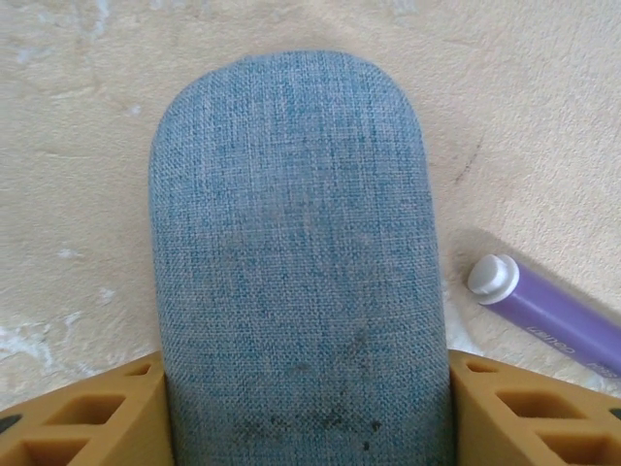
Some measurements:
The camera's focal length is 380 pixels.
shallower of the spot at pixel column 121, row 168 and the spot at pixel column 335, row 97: spot at pixel column 335, row 97
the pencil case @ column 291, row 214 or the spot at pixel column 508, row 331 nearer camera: pencil case @ column 291, row 214
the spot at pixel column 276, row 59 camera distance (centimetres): 7.8
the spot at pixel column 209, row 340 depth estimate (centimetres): 7.2
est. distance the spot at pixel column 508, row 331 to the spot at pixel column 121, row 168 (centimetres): 12.1
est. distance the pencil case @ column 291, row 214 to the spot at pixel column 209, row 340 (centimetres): 2.9
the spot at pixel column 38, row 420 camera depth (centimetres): 6.5
